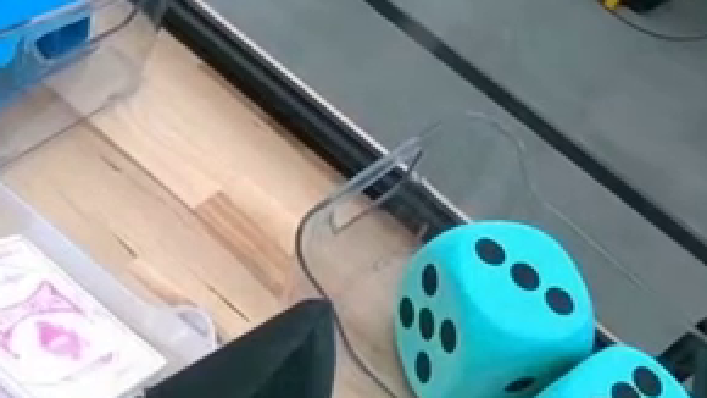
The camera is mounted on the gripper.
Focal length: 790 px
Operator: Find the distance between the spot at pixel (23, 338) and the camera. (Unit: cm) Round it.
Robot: Roughly 33 centimetres.
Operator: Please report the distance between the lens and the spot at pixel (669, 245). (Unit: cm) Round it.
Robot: Its depth is about 198 centimetres.
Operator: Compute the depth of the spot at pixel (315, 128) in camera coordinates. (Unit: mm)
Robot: Depth: 527 millimetres.
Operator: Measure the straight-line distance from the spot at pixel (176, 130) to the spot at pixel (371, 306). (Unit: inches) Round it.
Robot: I get 6 inches.
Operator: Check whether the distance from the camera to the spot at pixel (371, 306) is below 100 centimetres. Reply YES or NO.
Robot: YES
